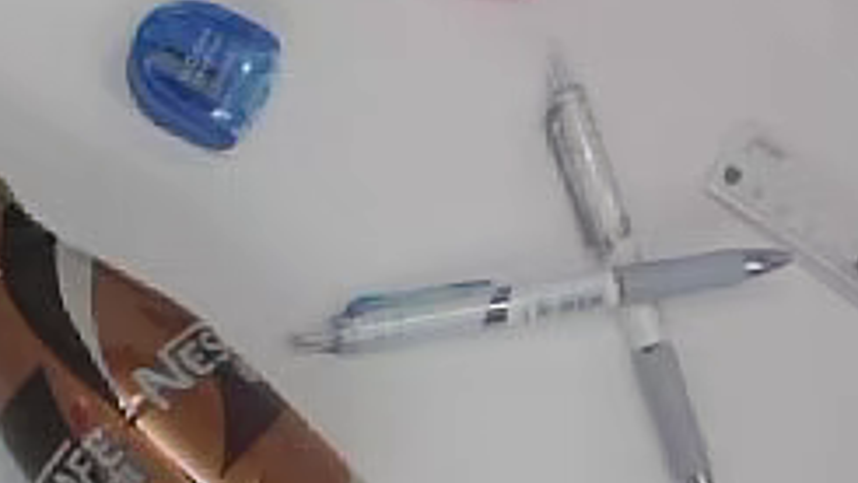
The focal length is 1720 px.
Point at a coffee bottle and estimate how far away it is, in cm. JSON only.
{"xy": [127, 404], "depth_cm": 41.3}
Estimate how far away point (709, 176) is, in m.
0.541
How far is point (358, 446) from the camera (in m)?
0.484
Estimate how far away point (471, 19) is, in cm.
53.3
